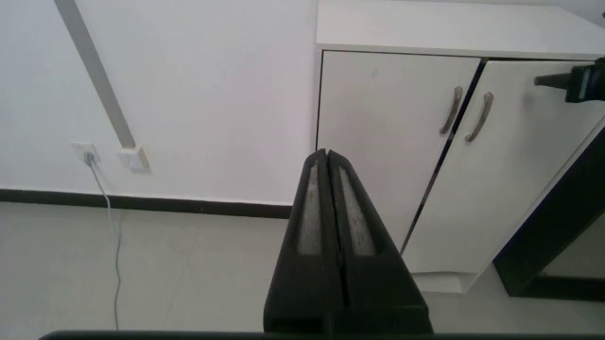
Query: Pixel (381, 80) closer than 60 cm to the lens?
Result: Yes.
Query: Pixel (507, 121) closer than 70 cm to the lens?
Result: Yes.
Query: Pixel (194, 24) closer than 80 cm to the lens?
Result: Yes.
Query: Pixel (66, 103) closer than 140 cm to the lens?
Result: Yes.
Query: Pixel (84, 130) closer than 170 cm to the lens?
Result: Yes.
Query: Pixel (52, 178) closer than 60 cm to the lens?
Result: No.
